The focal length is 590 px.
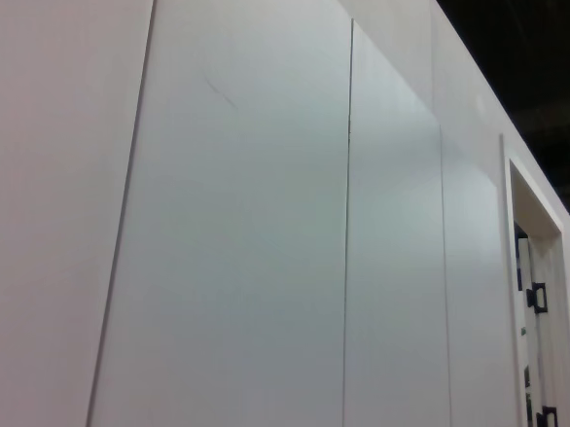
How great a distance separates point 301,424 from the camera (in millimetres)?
667

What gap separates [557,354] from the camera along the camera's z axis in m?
2.136

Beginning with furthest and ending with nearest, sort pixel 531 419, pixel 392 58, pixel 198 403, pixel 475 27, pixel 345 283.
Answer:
pixel 475 27 > pixel 531 419 > pixel 392 58 > pixel 345 283 > pixel 198 403

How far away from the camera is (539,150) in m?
4.943

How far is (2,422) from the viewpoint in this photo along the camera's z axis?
0.381 metres

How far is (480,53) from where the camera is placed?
13.653ft

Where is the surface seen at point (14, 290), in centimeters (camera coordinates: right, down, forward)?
(-18.3, 5.2, 40.1)

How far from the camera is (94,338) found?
0.451 metres

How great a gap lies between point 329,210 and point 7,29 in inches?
18.42

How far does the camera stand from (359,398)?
0.787 meters

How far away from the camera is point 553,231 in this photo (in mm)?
2209

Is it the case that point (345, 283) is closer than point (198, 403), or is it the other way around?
point (198, 403)

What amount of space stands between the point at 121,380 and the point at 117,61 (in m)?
0.268

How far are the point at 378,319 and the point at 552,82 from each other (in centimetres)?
395.8

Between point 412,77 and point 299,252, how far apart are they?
600 mm

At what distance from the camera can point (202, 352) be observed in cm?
54.9

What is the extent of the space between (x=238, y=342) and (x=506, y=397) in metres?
0.989

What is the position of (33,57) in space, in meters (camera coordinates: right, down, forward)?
(-0.186, -0.115, 0.443)

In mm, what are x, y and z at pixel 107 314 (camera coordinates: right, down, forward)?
(-139, 79, 464)

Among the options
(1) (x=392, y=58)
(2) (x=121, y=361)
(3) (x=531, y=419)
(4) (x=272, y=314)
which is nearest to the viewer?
(2) (x=121, y=361)

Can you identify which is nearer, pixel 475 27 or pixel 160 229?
pixel 160 229

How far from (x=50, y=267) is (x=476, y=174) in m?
1.193

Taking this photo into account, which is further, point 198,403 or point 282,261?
point 282,261
